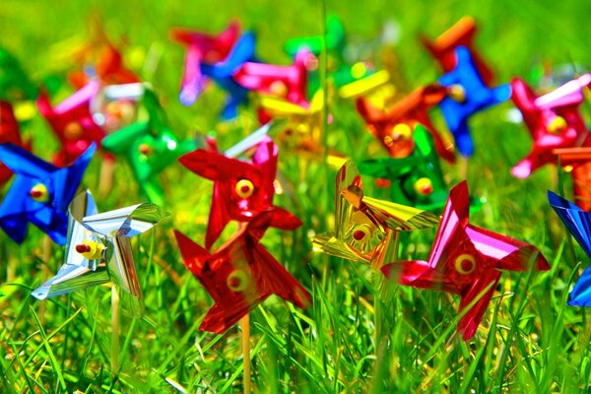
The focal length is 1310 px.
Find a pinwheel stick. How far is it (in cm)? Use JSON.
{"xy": [114, 330], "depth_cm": 84.9}
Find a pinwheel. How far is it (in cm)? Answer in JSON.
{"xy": [465, 260], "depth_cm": 83.7}
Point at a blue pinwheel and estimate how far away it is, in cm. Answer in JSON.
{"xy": [467, 98], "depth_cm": 109.8}
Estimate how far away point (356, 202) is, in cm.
82.1
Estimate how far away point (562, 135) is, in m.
1.00
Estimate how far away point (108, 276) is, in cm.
84.5
